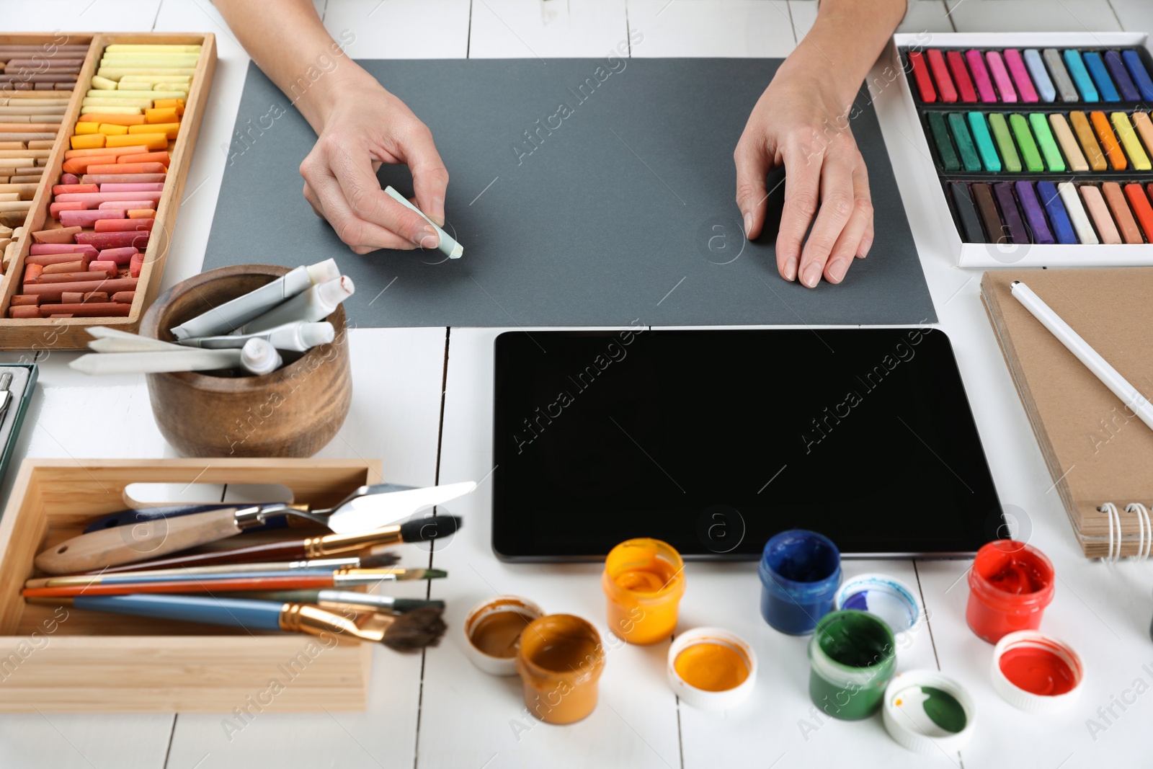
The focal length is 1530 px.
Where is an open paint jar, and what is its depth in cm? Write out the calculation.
Position in the image: (561, 668)
Edges: (559, 615), (561, 723)
Apparent size = √((561 - 559)² + (723 - 615)²) = 108 px
Real size ≈ 4.6 cm
Distance from the camera = focal length × real size / apparent size = 1530 × 4.6 / 108 = 65.2 cm
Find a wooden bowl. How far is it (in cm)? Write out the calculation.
Position in the image: (239, 396)
Edges: (142, 322), (336, 432)
Apparent size = √((336 - 142)² + (432 - 322)²) = 223 px
Real size ≈ 10.2 cm
Distance from the camera = focal length × real size / apparent size = 1530 × 10.2 / 223 = 70.0 cm
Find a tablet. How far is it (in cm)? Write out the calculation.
Position in the image: (735, 444)
Edges: (496, 437), (984, 451)
Apparent size = √((984 - 496)² + (451 - 437)²) = 488 px
Real size ≈ 23.9 cm
Distance from the camera = focal length × real size / apparent size = 1530 × 23.9 / 488 = 74.9 cm
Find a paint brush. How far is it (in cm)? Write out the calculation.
Position in the image: (233, 582)
Edges: (26, 593), (441, 572)
Apparent size = √((441 - 26)² + (593 - 572)²) = 416 px
Real size ≈ 17.7 cm
Distance from the camera = focal length × real size / apparent size = 1530 × 17.7 / 416 = 65.1 cm
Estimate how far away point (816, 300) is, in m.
0.85
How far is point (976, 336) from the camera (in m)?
0.83
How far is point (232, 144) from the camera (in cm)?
94.3
